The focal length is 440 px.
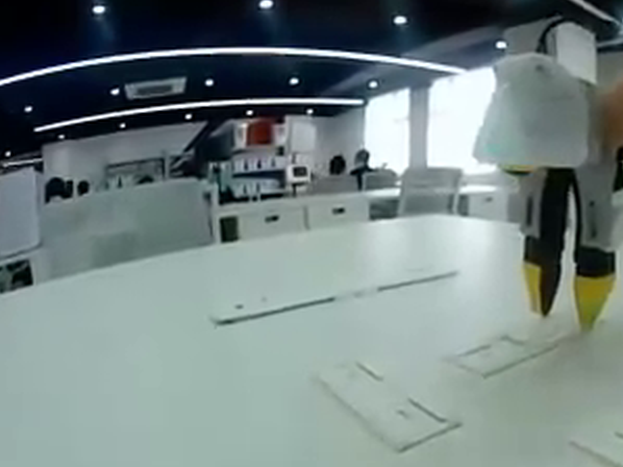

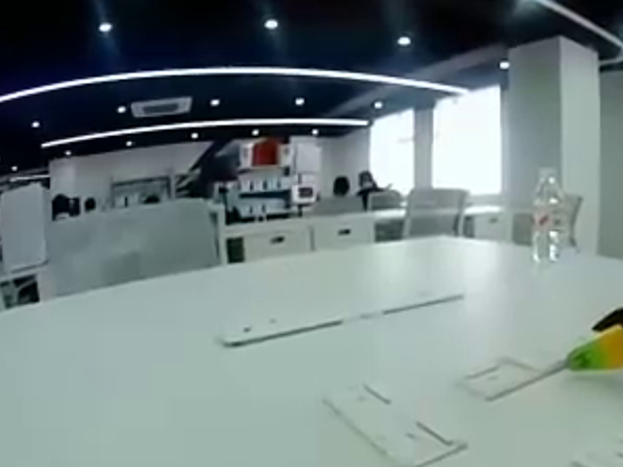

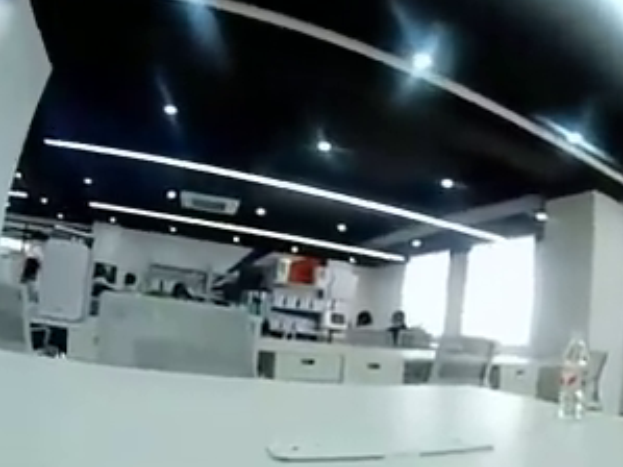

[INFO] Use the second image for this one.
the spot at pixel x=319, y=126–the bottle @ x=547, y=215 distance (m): 6.33
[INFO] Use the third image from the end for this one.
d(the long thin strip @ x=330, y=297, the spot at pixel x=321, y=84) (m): 6.53
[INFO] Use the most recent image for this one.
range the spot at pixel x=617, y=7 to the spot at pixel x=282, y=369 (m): 2.85
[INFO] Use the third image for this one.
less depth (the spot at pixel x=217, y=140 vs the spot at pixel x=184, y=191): spot at pixel x=217, y=140
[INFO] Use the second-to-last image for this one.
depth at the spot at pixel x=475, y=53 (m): 4.69
